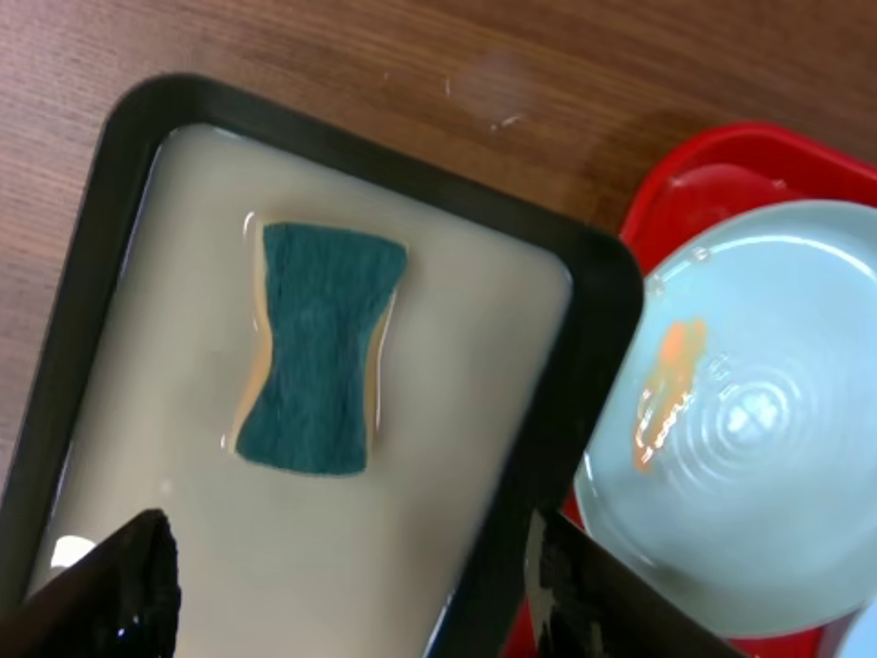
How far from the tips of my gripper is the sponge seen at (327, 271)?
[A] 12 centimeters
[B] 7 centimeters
[A] 12 centimeters
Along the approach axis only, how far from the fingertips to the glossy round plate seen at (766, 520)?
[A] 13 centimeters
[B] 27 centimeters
[A] 13 centimeters
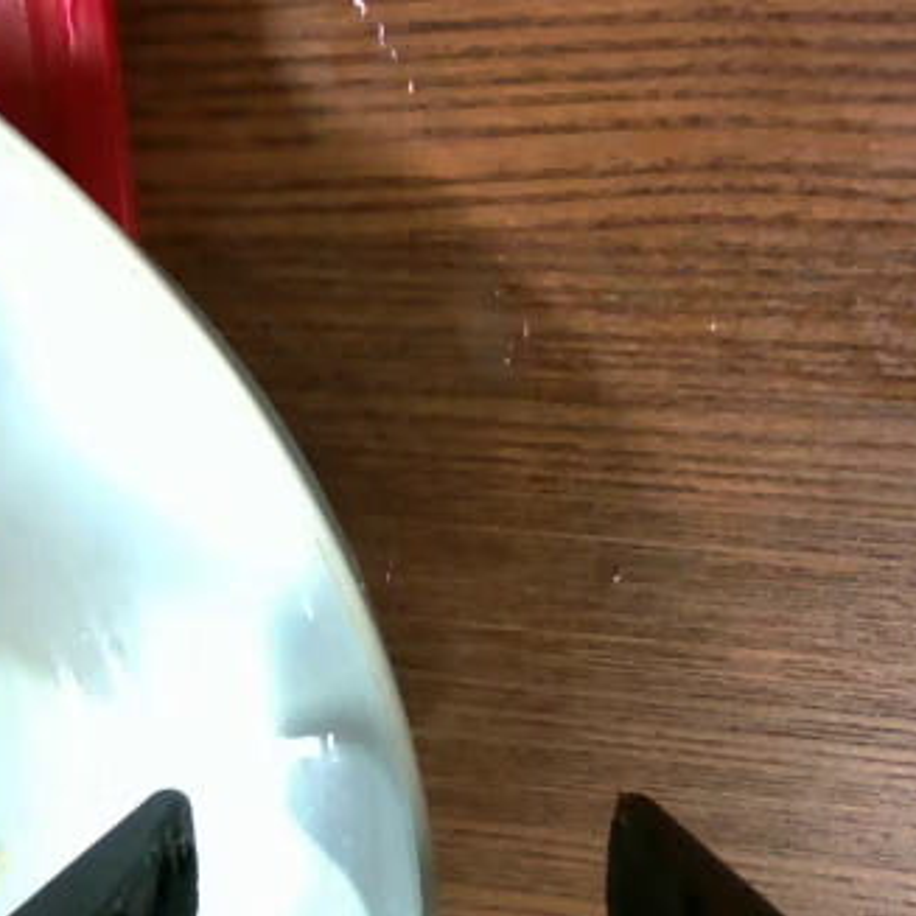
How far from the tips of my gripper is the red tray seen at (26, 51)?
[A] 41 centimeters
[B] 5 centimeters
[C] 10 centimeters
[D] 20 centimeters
[C] 10 centimeters
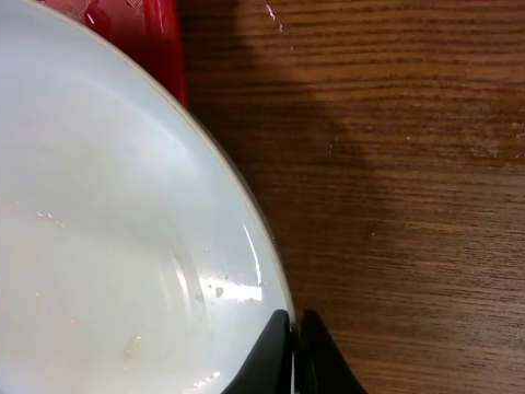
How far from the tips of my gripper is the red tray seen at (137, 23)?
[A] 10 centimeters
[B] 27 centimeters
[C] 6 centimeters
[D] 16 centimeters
[A] 10 centimeters
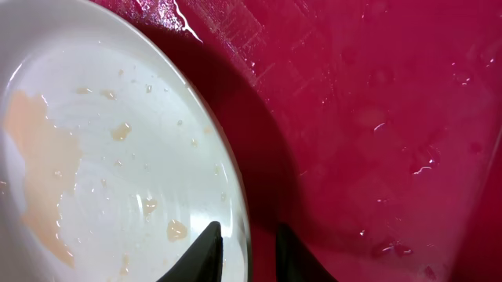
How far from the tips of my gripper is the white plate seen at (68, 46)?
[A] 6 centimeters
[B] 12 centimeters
[B] 12 centimeters
